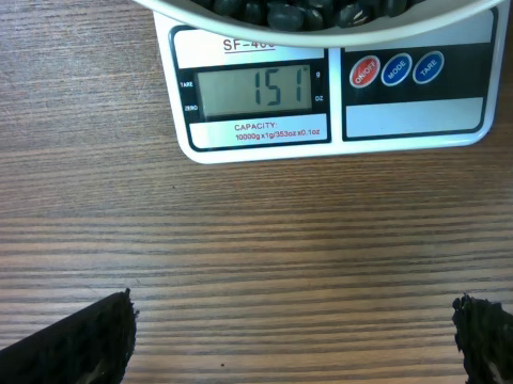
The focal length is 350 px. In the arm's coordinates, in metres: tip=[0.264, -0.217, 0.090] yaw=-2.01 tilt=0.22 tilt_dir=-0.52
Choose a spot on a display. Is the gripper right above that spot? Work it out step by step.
Display: at (258, 90)
Spot straight below the gripper: (298, 210)
Offset right in the picture ≈ -0.019 m
Offset up in the picture ≈ 0.063 m
Picture right, in the arm's axes = (cos(yaw), sin(yaw)) = (cos(-2.01), sin(-2.01)) = (-0.425, -0.905)
Picture up, in the arm's axes = (-sin(yaw), cos(yaw)) = (0.905, -0.425)
Move = offset right × picture right + offset up × picture up = -0.019 × (-0.425, -0.905) + 0.063 × (0.905, -0.425) = (0.065, -0.010) m
Goal = tip + move = (0.264, -0.217) + (0.065, -0.010) = (0.329, -0.227) m
Length of the move = √(0.065² + (-0.010)²) = 0.066 m
Lined up (within 0.02 m)? 0.066 ≥ 0.02, so no
